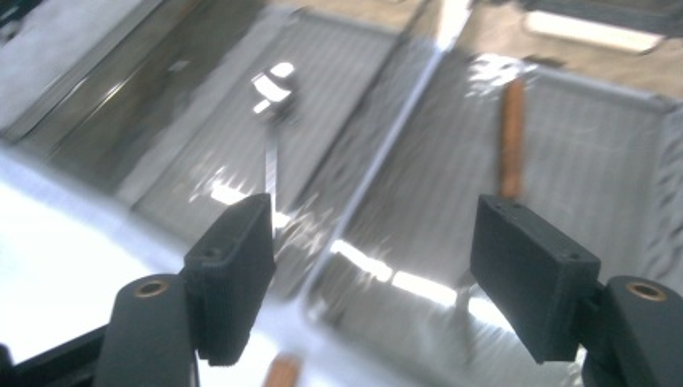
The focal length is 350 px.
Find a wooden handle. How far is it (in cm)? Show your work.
Pixel: (285, 366)
Edge pixels: (269, 370), (298, 370)
Size in the image = 298 - 269 = 29 px
Physical size: about 1.6 cm
Depth = focal length * physical size / size in the image = 350 * 1.6 / 29 = 19.3 cm
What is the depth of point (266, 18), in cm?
35.2
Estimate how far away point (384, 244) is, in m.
0.23
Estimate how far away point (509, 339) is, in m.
0.20
